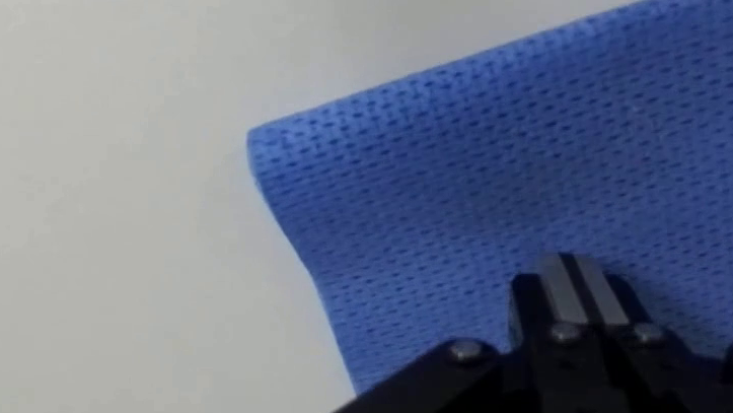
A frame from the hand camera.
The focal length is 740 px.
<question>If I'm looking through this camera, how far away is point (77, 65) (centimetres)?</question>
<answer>Its depth is about 18.3 cm.</answer>
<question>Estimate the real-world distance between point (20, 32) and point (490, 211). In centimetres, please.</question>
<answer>Roughly 11.6 cm in a straight line.</answer>
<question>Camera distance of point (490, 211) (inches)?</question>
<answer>Estimated at 6.5 in.</answer>
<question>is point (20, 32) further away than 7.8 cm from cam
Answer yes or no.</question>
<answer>Yes</answer>
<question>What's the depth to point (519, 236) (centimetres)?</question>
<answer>16.8 cm or so.</answer>
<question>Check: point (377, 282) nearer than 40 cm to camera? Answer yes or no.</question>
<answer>Yes</answer>
